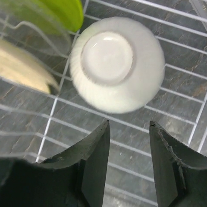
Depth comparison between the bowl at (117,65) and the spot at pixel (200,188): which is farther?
The bowl at (117,65)

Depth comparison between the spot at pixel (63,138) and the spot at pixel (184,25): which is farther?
The spot at pixel (63,138)

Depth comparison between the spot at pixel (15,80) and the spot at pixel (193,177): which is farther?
The spot at pixel (15,80)

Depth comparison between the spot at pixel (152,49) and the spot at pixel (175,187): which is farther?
The spot at pixel (152,49)

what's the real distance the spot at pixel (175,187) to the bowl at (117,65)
14.1 cm

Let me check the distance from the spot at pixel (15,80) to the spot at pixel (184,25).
25.5 cm

